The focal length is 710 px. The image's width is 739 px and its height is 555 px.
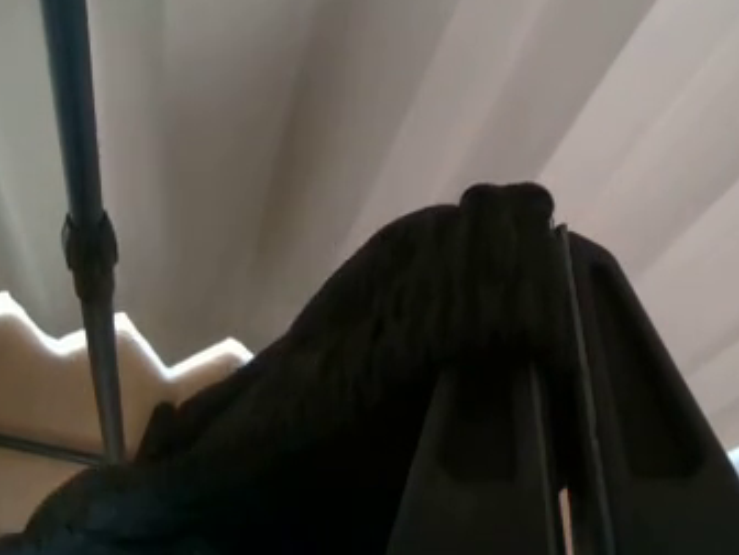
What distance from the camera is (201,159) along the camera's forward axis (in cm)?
89.8

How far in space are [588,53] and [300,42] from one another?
27.8 centimetres

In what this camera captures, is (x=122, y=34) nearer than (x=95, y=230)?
No

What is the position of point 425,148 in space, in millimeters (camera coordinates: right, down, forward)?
(62, -140, 782)

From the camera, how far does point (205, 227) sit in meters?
1.015

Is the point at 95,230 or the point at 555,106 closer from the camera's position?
the point at 95,230

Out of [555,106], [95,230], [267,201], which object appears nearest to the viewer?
[95,230]

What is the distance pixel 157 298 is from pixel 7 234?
0.221 meters

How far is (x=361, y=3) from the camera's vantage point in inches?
25.77

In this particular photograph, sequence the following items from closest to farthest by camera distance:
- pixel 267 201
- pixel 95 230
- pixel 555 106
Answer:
pixel 95 230 < pixel 555 106 < pixel 267 201

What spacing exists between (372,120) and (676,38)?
322mm

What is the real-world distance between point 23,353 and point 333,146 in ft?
2.428

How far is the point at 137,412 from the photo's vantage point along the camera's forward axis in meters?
1.270

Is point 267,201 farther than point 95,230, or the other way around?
point 267,201

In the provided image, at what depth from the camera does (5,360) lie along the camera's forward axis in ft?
4.149

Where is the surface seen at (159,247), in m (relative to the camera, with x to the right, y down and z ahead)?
(-0.288, -0.042, 1.061)

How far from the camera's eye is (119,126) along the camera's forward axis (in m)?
0.864

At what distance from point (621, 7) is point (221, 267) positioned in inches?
27.41

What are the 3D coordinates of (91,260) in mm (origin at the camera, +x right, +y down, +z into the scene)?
(-188, -11, 528)

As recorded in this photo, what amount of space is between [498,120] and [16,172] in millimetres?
590

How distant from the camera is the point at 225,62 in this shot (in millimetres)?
754

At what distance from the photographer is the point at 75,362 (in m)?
1.289

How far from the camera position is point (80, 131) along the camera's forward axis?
419 mm
